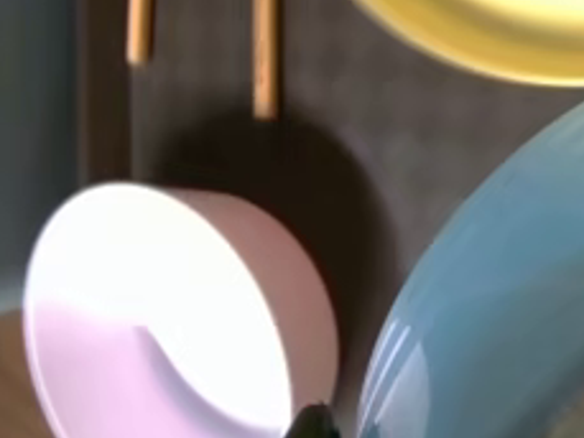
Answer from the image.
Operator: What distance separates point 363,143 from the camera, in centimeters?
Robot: 26.7 centimeters or so.
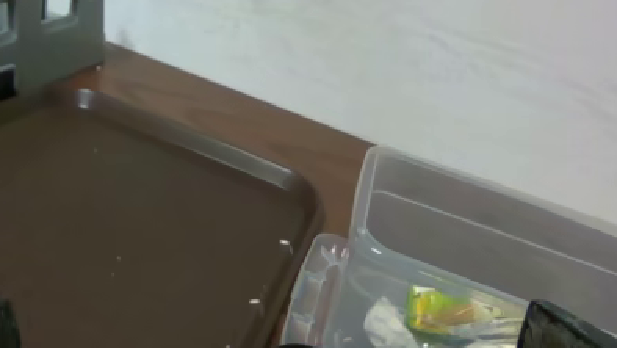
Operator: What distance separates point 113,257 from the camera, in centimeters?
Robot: 33.4 centimeters or so.
